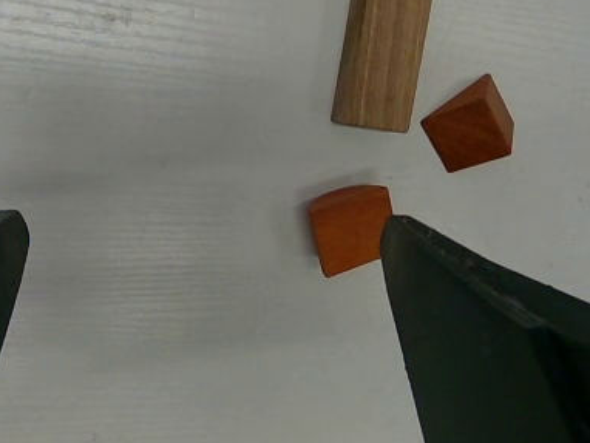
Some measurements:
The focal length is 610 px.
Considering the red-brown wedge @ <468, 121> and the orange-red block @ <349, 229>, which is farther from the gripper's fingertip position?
the red-brown wedge
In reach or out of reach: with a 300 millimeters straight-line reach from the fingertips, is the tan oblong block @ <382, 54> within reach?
yes
